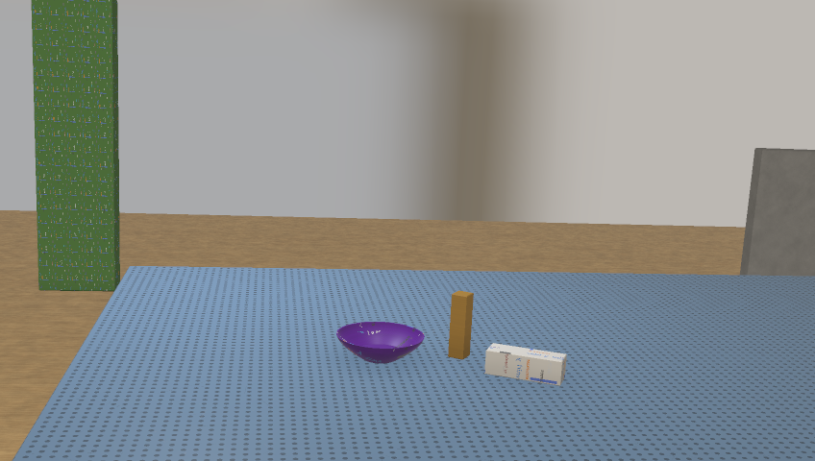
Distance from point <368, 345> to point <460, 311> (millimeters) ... 119 millimeters
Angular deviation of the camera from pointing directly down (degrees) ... 79 degrees
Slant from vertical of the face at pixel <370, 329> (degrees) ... 41 degrees
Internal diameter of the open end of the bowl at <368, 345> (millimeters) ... 100 millimeters
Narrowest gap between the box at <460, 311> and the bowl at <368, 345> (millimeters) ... 31 millimeters
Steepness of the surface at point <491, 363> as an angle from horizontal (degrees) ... 90 degrees
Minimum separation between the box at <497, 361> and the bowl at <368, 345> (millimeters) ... 75 millimeters
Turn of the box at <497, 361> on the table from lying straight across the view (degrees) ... 19 degrees
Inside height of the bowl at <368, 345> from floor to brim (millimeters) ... 21 millimeters
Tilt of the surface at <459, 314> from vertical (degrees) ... 0 degrees
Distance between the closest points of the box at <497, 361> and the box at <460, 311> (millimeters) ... 36 millimeters
